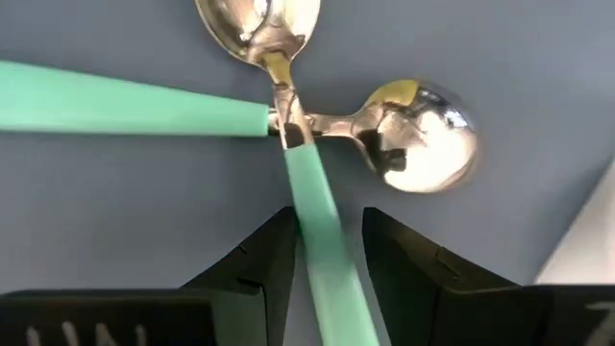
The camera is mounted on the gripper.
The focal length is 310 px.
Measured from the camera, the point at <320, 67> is 103 millimetres away.
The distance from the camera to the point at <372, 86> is 106 millimetres.
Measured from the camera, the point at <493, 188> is 116 millimetres away.
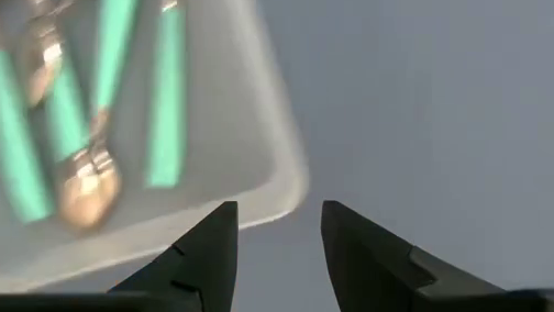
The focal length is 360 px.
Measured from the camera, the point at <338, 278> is 94 millimetres away.
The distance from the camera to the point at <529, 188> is 247 millimetres.
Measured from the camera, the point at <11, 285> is 226 millimetres away.
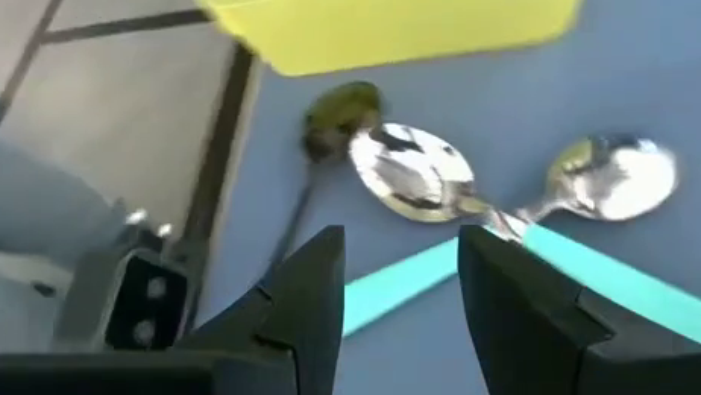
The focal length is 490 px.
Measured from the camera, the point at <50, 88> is 1402 millimetres away.
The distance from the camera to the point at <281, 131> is 265 millimetres.
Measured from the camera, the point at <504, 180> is 214 millimetres away.
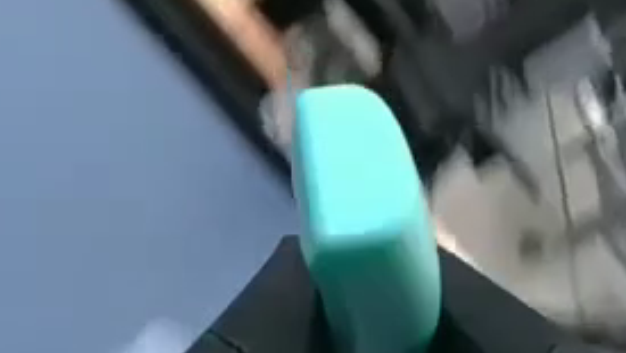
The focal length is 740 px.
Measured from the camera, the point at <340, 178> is 83 millimetres away.
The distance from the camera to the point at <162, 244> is 436 millimetres.
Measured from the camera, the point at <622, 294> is 3922 millimetres away.
